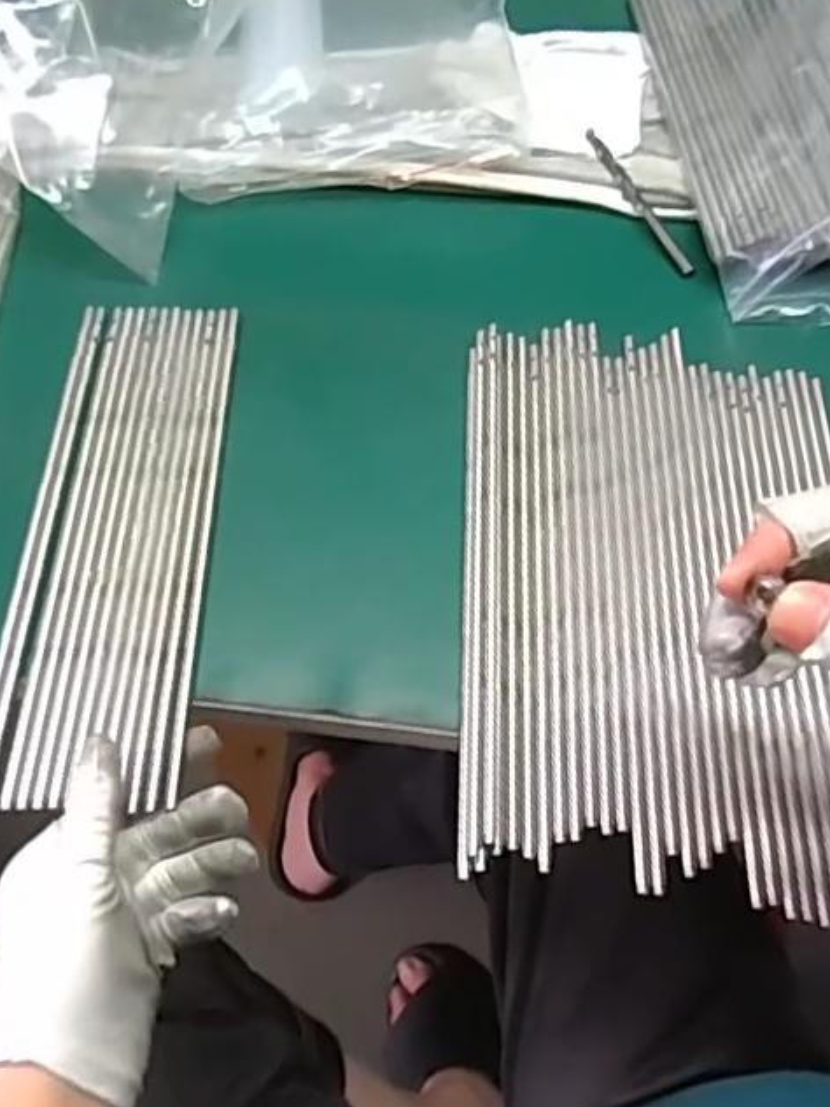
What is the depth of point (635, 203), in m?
0.532
